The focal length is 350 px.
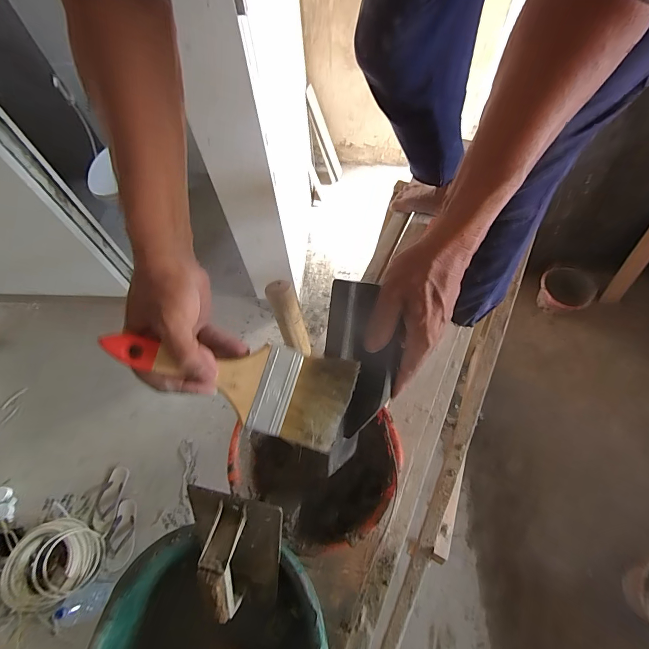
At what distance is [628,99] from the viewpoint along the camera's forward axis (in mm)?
289

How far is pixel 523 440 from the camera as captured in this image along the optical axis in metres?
1.57

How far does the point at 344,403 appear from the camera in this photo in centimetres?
31.3

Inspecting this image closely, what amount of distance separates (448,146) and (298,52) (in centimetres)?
170.5

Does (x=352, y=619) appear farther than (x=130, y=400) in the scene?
No

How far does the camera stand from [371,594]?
534 millimetres

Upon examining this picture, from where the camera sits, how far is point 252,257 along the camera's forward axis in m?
1.30

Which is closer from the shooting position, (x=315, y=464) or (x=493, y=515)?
(x=315, y=464)

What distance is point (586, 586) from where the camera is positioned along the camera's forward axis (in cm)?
124.4

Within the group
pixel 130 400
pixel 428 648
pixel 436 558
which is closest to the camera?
pixel 436 558

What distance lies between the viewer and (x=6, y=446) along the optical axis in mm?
1392

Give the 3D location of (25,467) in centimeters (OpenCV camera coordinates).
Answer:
(-116.9, 56.0, 136.6)

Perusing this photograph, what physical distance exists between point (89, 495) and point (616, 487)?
209.5 cm

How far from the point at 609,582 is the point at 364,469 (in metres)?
1.40

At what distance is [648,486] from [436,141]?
1.67m

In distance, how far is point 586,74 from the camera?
23.5 cm

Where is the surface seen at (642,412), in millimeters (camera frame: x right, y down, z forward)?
(1455, 401, 1597)

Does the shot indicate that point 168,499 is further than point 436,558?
Yes

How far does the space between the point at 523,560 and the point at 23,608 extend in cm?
173.8

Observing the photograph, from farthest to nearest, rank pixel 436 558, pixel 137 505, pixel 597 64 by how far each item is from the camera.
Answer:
pixel 137 505 > pixel 436 558 > pixel 597 64

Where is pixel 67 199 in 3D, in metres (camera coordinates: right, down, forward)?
(-1.059, -0.515, 1.441)

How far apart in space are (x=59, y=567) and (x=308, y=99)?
2.50 metres

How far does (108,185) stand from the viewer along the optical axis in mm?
2033
